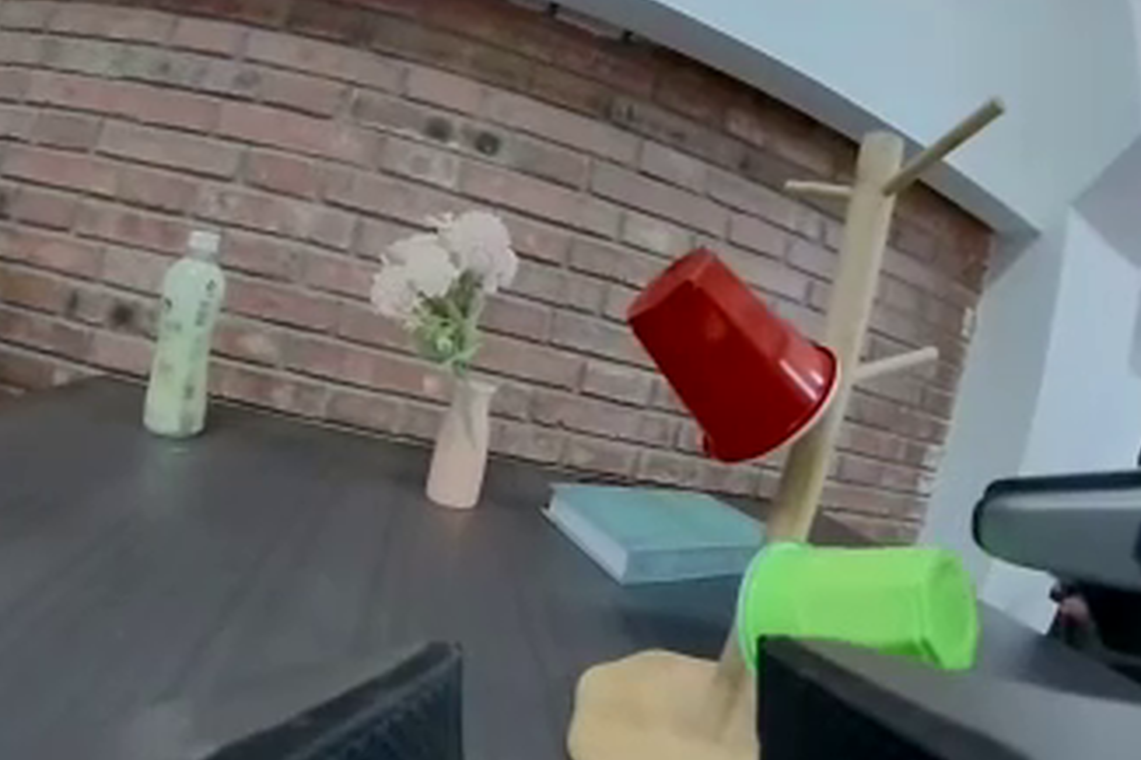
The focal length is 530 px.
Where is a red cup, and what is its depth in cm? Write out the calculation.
Pixel: (743, 372)
Edge pixels: (641, 295), (801, 431)
Apparent size = sqrt((801 - 641)^2 + (431 - 295)^2) = 210 px
Actual size: about 8.6 cm
Distance = focal length * actual size / apparent size = 530 * 8.6 / 210 = 21.7 cm
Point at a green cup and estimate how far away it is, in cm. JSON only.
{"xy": [897, 600], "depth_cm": 16.3}
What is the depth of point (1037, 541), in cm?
15.4
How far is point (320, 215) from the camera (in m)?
0.664
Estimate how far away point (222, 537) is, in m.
0.331
